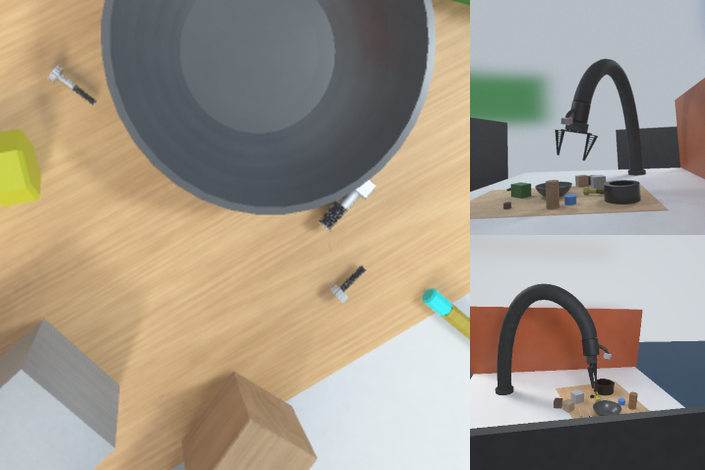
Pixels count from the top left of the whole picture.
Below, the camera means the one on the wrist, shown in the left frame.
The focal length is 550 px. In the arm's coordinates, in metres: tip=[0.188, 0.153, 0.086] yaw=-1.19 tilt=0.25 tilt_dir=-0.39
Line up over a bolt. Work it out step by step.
Bolt: pixel (69, 84)
Where the gripper would land: (188, 197)
Error right in the image ~ -0.050 m
Error up in the image ~ 0.046 m
Image right, in the arm's axes = (cos(yaw), sin(yaw)) = (cos(-1.19), sin(-1.19)) = (0.372, -0.928)
Image up, in the arm's axes = (-sin(yaw), cos(yaw)) = (0.928, 0.372)
Move = error right * image right + error up * image up = -0.050 * (0.372, -0.928) + 0.046 * (0.928, 0.372) = (0.024, 0.064) m
Target = tip + move = (0.188, 0.153) + (0.024, 0.064) = (0.212, 0.217) m
Distance to move = sqrt(0.024**2 + 0.064**2) = 0.068 m
Already lined up (within 0.02 m)? 0.068 >= 0.02, so no
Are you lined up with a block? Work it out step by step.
Block: pixel (32, 411)
Where the gripper would land: (188, 197)
Error right in the image ~ -0.057 m
Error up in the image ~ -0.071 m
Image right, in the arm's axes = (cos(yaw), sin(yaw)) = (cos(-1.19), sin(-1.19)) = (0.372, -0.928)
Image up, in the arm's axes = (-sin(yaw), cos(yaw)) = (0.928, 0.372)
Move = error right * image right + error up * image up = -0.057 * (0.372, -0.928) + (-0.071) * (0.928, 0.372) = (-0.087, 0.026) m
Target = tip + move = (0.188, 0.153) + (-0.087, 0.026) = (0.101, 0.179) m
Distance to move = sqrt((-0.087)**2 + 0.026**2) = 0.091 m
Lined up (within 0.02 m)? 0.091 >= 0.02, so no
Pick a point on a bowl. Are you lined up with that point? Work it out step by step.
Bowl: pixel (268, 53)
Where the gripper would land: (188, 197)
Error right in the image ~ 0.032 m
Error up in the image ~ 0.064 m
Image right, in the arm's axes = (cos(yaw), sin(yaw)) = (cos(-1.19), sin(-1.19)) = (0.372, -0.928)
Image up, in the arm's axes = (-sin(yaw), cos(yaw)) = (0.928, 0.372)
Move = error right * image right + error up * image up = 0.032 * (0.372, -0.928) + 0.064 * (0.928, 0.372) = (0.071, -0.006) m
Target = tip + move = (0.188, 0.153) + (0.071, -0.006) = (0.259, 0.147) m
Distance to move = sqrt(0.071**2 + (-0.006)**2) = 0.071 m
Lined up (within 0.02 m)? 0.071 >= 0.02, so no
